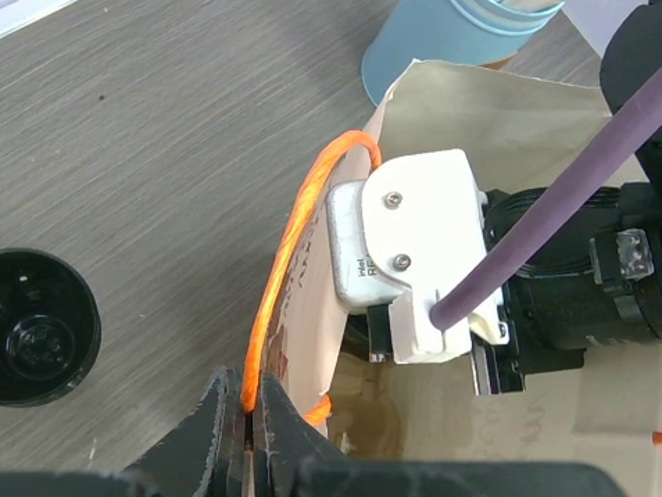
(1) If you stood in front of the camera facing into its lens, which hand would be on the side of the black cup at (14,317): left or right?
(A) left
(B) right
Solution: B
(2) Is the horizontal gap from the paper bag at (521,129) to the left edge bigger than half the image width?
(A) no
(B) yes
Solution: B
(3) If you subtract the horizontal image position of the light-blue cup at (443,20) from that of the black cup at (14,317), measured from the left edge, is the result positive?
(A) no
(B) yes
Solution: A
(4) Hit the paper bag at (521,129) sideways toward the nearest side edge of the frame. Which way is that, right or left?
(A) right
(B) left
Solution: A
